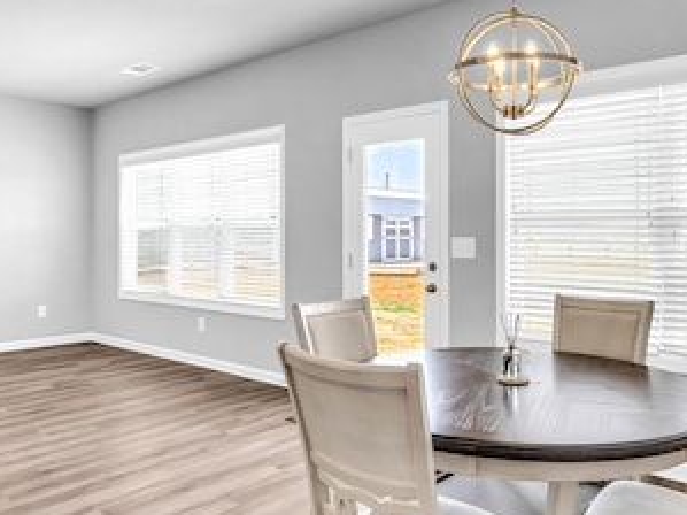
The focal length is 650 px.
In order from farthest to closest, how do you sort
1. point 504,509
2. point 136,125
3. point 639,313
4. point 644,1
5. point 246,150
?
point 136,125
point 246,150
point 644,1
point 639,313
point 504,509

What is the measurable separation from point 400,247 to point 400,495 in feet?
10.3

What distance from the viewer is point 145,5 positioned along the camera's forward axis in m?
4.37

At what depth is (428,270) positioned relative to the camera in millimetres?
4328

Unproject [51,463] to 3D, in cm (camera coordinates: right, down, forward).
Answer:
(-158, 112, 380)

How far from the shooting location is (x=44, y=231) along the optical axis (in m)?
7.53

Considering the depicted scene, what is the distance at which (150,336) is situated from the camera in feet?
23.0

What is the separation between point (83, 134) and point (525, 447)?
7357 millimetres

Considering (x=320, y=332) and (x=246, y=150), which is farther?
(x=246, y=150)

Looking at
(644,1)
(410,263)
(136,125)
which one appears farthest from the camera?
(136,125)

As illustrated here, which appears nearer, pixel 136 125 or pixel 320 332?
pixel 320 332

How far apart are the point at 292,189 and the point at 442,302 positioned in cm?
174

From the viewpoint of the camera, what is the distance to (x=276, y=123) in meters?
5.45

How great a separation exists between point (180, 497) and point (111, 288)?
15.6 feet

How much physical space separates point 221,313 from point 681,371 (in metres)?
4.03

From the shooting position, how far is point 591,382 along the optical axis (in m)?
2.12

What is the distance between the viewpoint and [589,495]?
213 cm

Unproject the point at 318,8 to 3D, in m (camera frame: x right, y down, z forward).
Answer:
(-0.16, -1.67, 4.30)

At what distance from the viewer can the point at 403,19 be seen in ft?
14.4

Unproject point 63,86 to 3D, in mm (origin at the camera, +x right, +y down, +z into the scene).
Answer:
(-2778, -1731, 6709)

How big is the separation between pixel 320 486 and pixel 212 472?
2.12m

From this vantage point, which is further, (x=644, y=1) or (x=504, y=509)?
(x=644, y=1)

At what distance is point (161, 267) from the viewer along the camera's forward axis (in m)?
6.91
